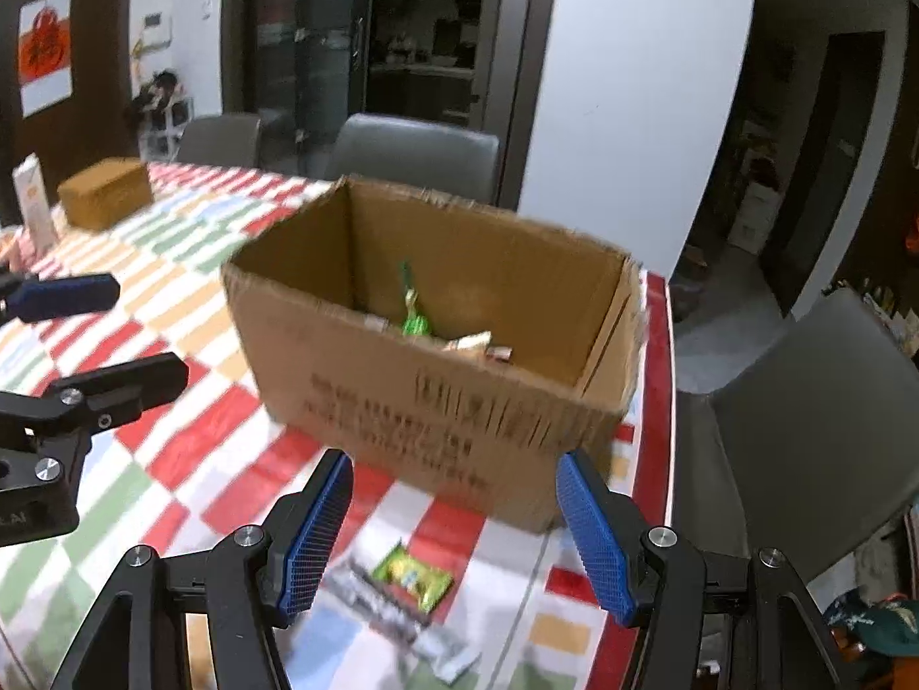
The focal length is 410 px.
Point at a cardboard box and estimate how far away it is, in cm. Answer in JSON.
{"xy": [443, 367], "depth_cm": 17.5}
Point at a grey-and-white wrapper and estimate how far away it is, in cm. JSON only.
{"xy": [403, 621], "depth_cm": 19.4}
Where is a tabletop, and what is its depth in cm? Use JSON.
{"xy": [199, 460], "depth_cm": 26.7}
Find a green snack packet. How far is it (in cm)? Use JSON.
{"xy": [413, 578], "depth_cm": 21.7}
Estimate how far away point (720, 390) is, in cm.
65.5
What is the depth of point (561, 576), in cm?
23.5
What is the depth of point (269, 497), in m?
0.26
